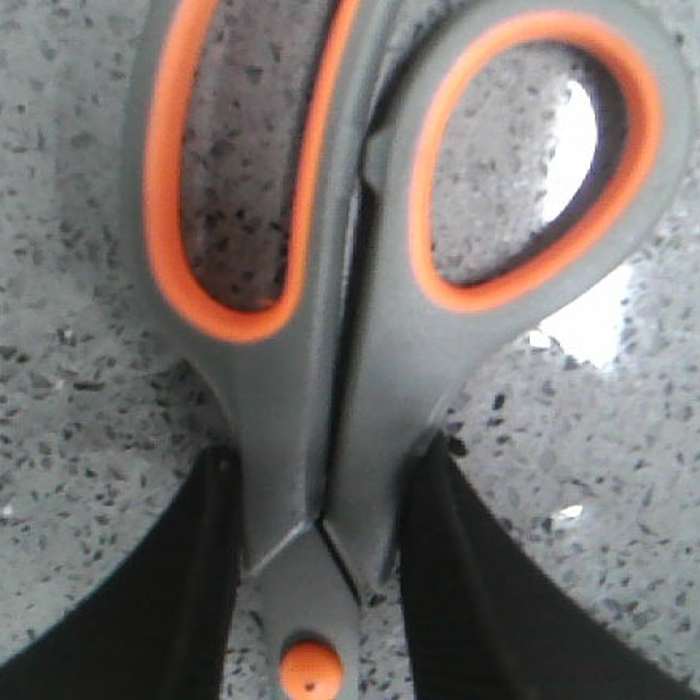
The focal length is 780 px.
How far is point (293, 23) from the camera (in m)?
0.121
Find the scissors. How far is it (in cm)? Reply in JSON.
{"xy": [336, 481], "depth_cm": 11.5}
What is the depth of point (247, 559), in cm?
11.8
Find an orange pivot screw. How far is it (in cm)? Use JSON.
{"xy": [312, 672], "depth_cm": 12.2}
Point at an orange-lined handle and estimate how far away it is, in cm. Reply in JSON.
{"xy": [579, 31], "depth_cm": 10.8}
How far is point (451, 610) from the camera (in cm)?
8.4
